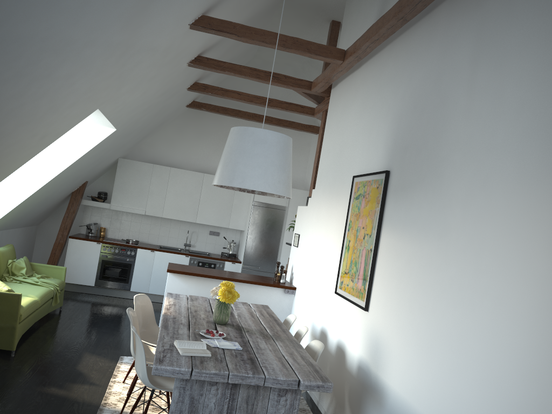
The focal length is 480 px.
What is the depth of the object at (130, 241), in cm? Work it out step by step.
Endpoints: (121, 240), (139, 242)
Physical span ≈ 32.0 cm
Apparent span = sqrt((139 - 121)^2 + (242 - 240)^2) = 18 px
Depth = focal length * physical span / apparent span = 480 * 32.0 / 18 = 853.3 cm
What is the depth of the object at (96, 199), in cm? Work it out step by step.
Endpoints: (89, 196), (104, 201)
Physical span ≈ 28.0 cm
Apparent span = sqrt((104 - 89)^2 + (201 - 196)^2) = 16 px
Depth = focal length * physical span / apparent span = 480 * 28.0 / 16 = 840.0 cm
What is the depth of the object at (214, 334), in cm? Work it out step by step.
Endpoints: (199, 332), (226, 335)
Physical span ≈ 20.6 cm
Apparent span = sqrt((226 - 199)^2 + (335 - 332)^2) = 27 px
Depth = focal length * physical span / apparent span = 480 * 20.6 / 27 = 366.2 cm
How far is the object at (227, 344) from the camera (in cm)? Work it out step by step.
Endpoints: (216, 342), (241, 347)
Physical span ≈ 18.6 cm
Apparent span = sqrt((241 - 216)^2 + (347 - 342)^2) = 25 px
Depth = focal length * physical span / apparent span = 480 * 18.6 / 25 = 357.1 cm
